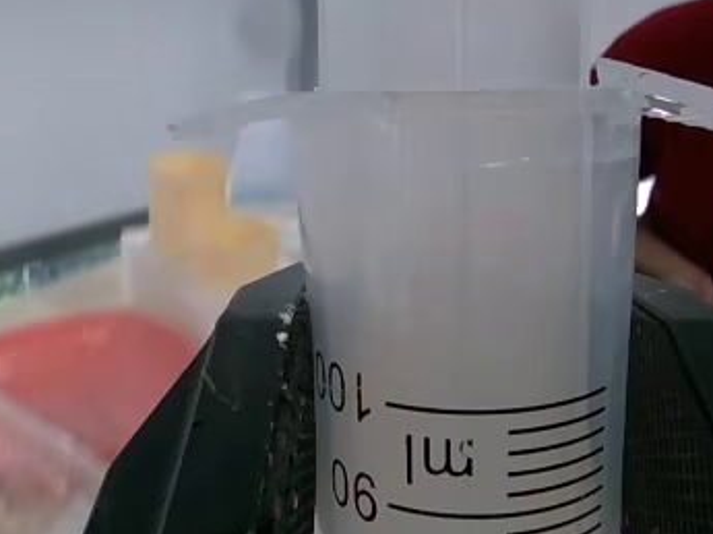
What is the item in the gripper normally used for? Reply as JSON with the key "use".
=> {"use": "measuring, drawing up and dispensing liquids"}
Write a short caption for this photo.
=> A large plastic syringe is held upright between black gripper fingers, with a blurry background.
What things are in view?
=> syringe, black gripper fingers, blurry yellow and red objects, dark red fabric
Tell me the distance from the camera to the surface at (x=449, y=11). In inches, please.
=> approx. 3.0in
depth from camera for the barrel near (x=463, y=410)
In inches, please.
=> approx. 3.1in
